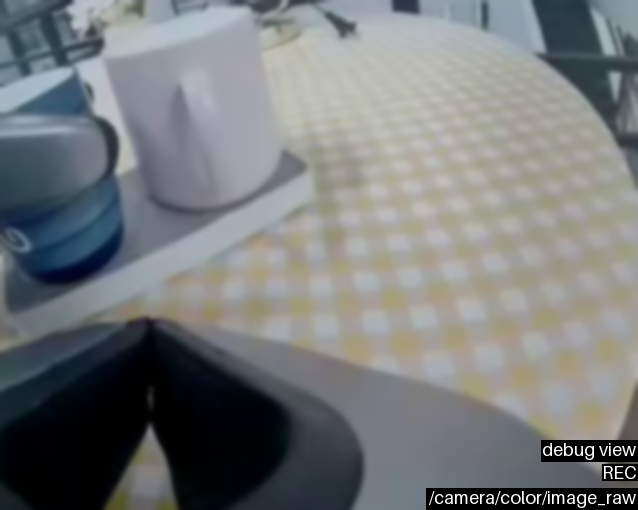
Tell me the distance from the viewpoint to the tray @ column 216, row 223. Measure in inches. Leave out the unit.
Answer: 6.8
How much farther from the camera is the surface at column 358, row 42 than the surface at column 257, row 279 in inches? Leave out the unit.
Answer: 10.2
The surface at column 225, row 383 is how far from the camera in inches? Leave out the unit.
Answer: 3.3
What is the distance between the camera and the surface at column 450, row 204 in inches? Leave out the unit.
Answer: 7.9
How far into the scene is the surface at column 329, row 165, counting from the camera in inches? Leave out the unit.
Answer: 9.2
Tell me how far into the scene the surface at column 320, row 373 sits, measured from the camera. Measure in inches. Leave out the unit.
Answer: 3.5
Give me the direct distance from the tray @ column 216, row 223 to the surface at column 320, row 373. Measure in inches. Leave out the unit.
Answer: 4.1
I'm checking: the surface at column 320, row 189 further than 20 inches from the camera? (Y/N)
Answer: N
